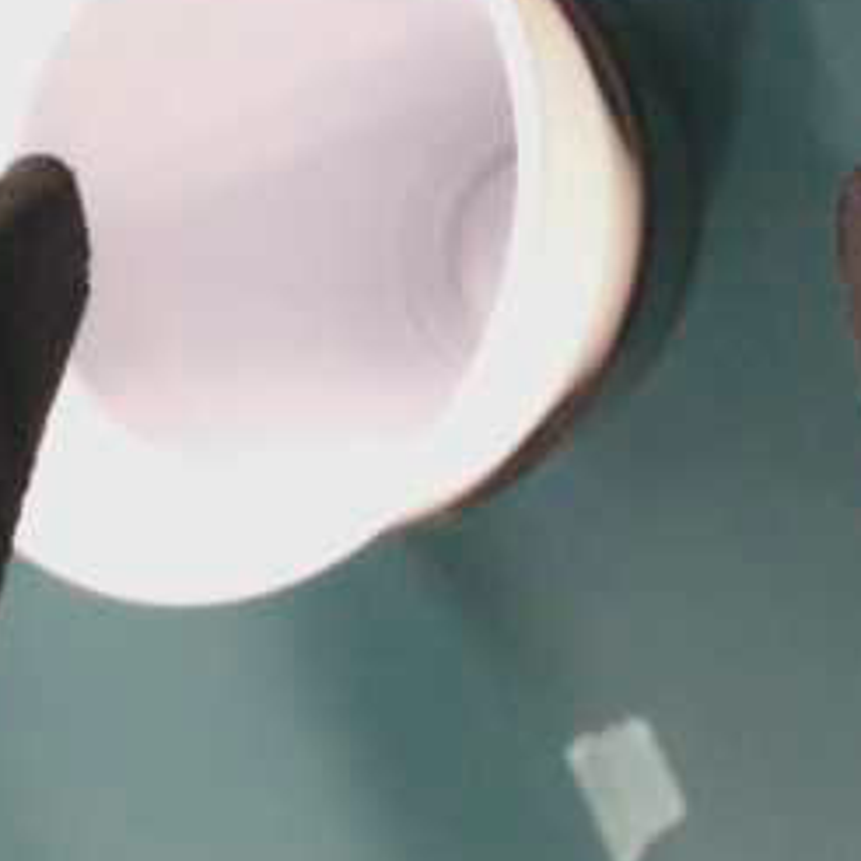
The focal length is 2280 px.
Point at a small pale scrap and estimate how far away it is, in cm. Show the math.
Location: (624, 775)
Opposite edges: (603, 729), (653, 841)
Size in pixels = √((653 − 603)² + (841 − 729)²) = 123 px
True size ≈ 1.7 cm
Depth = focal length × true size / size in pixels = 2280 × 1.7 / 123 = 31.5 cm
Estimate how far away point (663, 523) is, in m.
0.305
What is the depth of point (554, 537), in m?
0.308
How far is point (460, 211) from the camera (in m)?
0.298
